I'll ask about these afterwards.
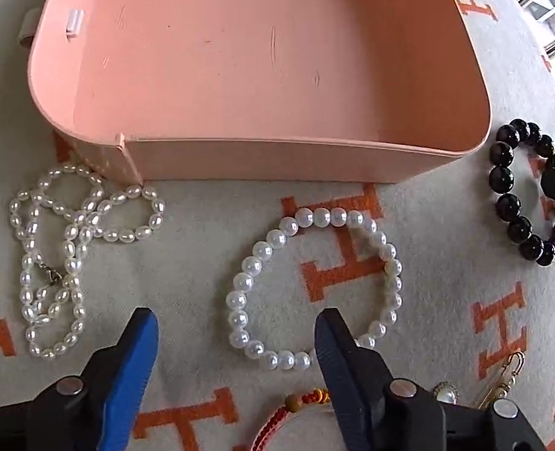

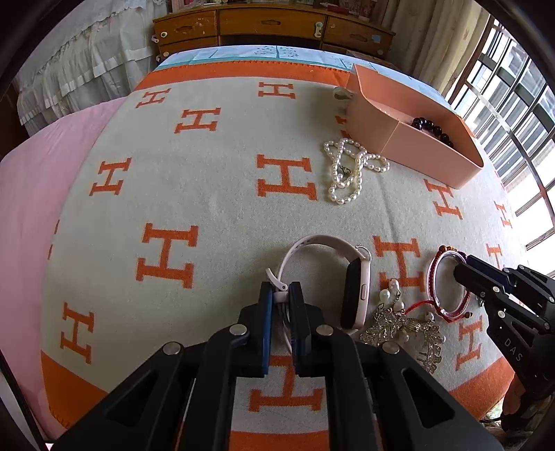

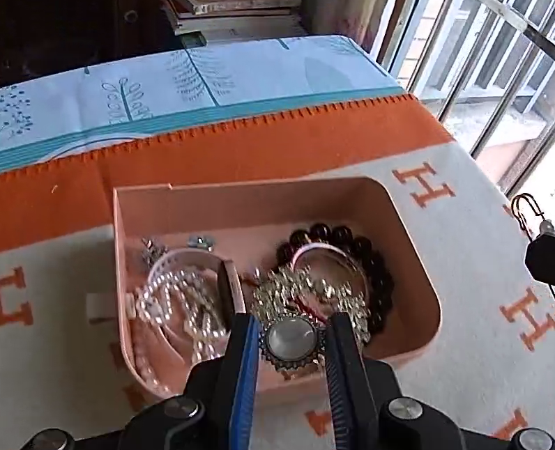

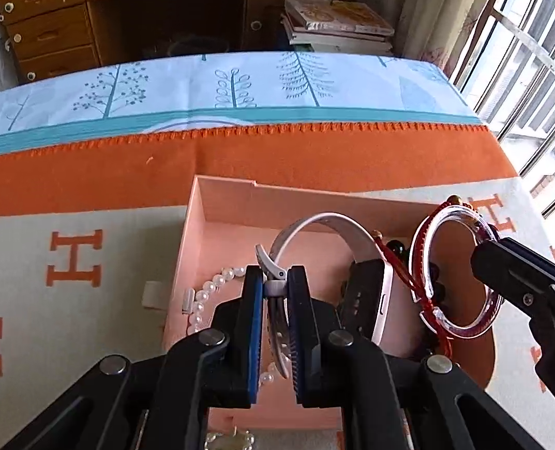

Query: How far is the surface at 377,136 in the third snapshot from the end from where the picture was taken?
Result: 16.7 cm
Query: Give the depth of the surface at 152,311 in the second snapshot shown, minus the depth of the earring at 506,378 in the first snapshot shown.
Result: -3.7 cm
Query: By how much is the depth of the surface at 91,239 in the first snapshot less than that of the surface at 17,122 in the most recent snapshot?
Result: 12.9 cm
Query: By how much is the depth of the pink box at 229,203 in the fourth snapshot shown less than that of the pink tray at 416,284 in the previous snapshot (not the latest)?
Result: 6.3 cm
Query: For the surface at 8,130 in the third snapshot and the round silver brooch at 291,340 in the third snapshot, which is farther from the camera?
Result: The surface at 8,130 in the third snapshot
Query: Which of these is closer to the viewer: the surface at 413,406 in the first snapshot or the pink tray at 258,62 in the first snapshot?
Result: The surface at 413,406 in the first snapshot
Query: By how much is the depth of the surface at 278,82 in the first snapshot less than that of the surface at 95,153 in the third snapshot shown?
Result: 17.4 cm
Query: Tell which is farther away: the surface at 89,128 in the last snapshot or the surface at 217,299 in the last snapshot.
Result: The surface at 89,128 in the last snapshot
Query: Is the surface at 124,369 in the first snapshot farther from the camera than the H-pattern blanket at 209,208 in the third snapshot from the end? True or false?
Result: False
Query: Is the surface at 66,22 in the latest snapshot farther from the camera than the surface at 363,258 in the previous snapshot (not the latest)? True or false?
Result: True
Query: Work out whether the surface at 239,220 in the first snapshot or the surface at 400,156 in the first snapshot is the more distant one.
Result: The surface at 239,220 in the first snapshot
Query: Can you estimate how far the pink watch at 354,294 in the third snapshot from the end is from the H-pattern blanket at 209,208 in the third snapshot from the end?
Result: 11.5 cm
